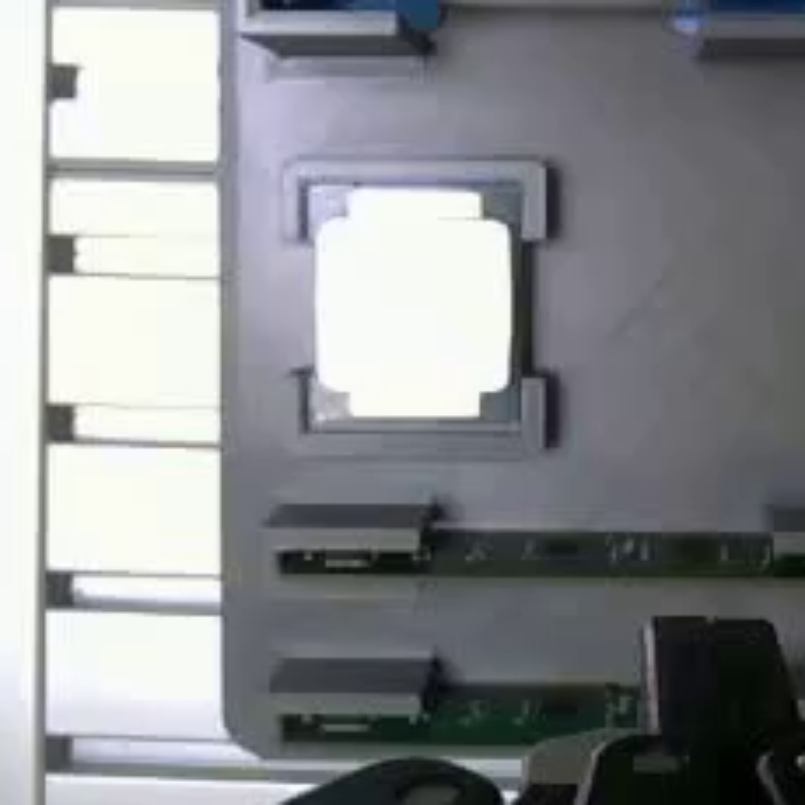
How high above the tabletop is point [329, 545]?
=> Its height is 3.1 cm.
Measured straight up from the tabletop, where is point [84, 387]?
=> Its height is 0.0 cm.
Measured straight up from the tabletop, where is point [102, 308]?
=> Its height is 0.0 cm.
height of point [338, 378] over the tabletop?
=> It's 2.3 cm up.
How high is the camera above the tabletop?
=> It's 32.0 cm up.
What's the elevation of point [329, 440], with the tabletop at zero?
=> Its height is 2.0 cm.
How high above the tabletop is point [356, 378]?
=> Its height is 2.3 cm.
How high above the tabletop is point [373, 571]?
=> It's 3.3 cm up.
